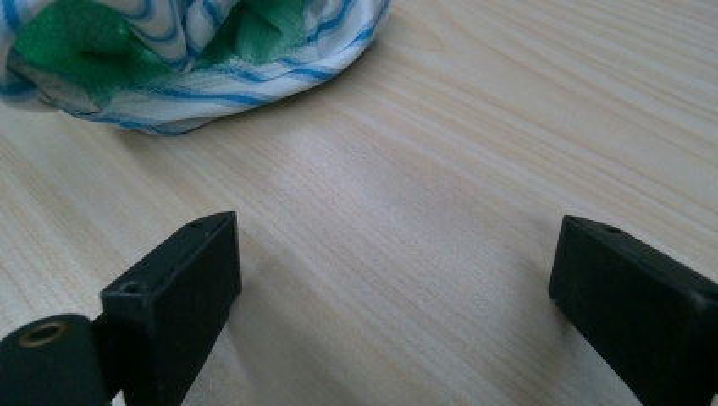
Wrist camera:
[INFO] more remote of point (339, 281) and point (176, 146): Point (176, 146).
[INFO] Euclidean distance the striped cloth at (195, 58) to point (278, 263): 3.2 in.
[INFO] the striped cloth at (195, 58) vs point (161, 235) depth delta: 0.8 in.
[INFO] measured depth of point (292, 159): 4.8 in.
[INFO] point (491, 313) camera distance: 3.8 in.
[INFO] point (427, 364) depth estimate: 3.6 in.
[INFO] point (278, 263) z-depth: 4.1 in.
